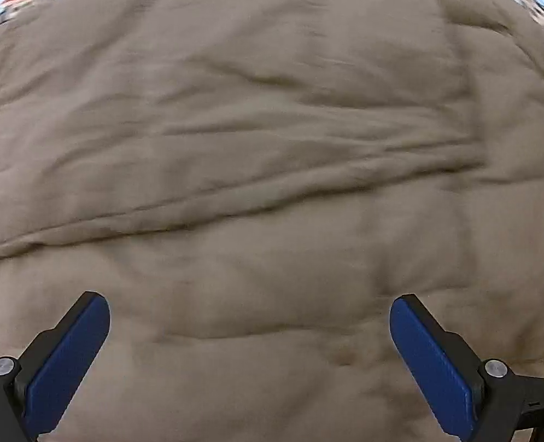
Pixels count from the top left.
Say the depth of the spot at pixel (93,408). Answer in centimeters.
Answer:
12.8
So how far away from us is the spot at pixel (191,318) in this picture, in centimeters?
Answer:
14.3
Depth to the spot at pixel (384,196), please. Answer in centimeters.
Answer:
15.5
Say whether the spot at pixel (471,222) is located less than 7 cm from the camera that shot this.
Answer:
No.
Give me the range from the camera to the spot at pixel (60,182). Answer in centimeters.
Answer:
15.1
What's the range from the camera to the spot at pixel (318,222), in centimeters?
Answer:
15.2
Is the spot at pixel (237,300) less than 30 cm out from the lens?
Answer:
Yes.
